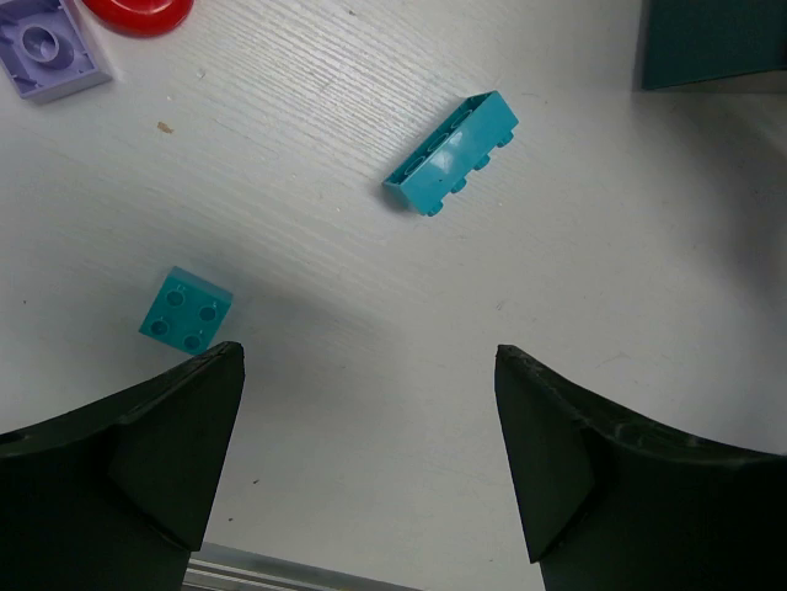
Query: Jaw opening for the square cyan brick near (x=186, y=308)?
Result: ~0.031 meters.
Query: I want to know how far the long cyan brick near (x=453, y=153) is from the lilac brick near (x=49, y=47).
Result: ~0.169 meters.
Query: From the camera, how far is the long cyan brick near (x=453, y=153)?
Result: ~0.223 meters.
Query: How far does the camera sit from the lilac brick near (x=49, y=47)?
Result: ~0.185 meters.
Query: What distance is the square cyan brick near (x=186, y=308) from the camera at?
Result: ~0.224 meters.
